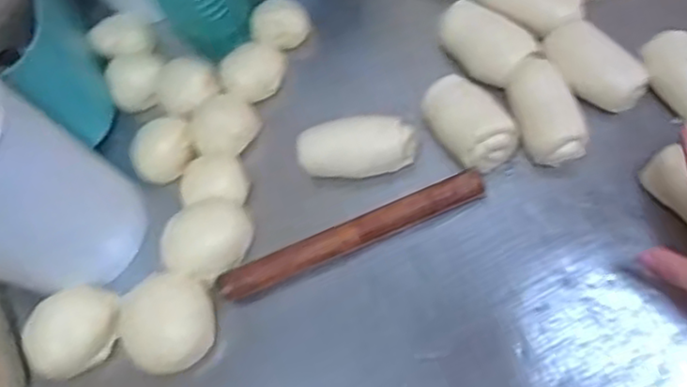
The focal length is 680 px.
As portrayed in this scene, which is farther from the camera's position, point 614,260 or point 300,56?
point 300,56

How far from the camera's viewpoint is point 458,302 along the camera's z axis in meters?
0.57

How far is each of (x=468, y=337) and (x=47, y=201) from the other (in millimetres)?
357

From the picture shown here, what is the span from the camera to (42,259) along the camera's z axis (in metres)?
0.60

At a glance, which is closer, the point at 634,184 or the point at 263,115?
the point at 634,184

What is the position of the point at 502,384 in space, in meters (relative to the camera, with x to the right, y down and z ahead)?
(0.129, 0.154, 0.546)

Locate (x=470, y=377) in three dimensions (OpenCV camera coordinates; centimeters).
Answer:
(10.5, 14.9, 55.3)

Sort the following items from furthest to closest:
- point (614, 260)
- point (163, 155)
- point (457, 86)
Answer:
point (163, 155)
point (457, 86)
point (614, 260)

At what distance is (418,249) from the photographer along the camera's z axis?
0.58 m

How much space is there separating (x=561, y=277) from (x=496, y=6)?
0.894 ft

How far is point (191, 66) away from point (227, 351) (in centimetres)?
29.0

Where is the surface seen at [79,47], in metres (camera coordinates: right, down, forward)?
(-0.242, -0.138, 0.682)

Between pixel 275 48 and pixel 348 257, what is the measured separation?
0.756 ft

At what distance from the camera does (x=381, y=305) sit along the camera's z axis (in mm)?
579

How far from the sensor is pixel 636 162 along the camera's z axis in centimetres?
58.0

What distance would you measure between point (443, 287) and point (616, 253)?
149 mm

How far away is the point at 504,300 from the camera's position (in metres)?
0.56

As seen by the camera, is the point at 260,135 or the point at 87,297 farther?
the point at 260,135

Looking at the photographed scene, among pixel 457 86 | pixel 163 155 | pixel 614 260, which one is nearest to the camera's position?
pixel 614 260

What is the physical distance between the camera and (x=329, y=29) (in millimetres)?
724

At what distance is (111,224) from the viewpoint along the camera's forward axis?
650 millimetres

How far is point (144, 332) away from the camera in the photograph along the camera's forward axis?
0.60 meters

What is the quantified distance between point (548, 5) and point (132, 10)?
0.42 m
